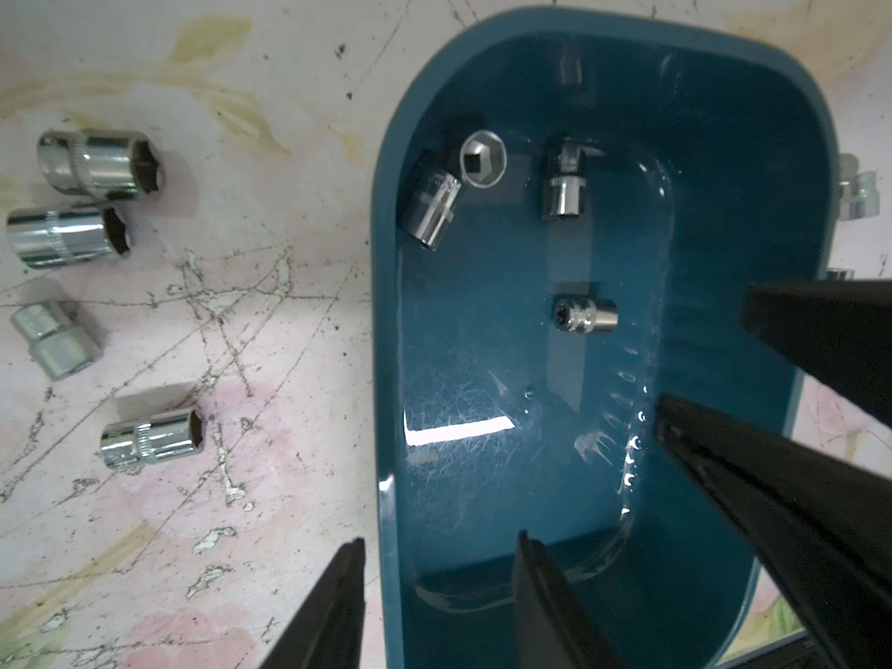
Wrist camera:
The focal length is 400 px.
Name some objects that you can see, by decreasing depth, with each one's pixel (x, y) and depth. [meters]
silver metal socket: [582, 315], 0.186 m
silver metal socket: [564, 197], 0.166 m
silver metal socket: [429, 211], 0.150 m
silver metal socket: [483, 160], 0.146 m
silver metal socket: [179, 433], 0.144 m
silver metal socket: [61, 347], 0.131 m
silver metal socket: [43, 238], 0.120 m
silver metal socket: [96, 163], 0.118 m

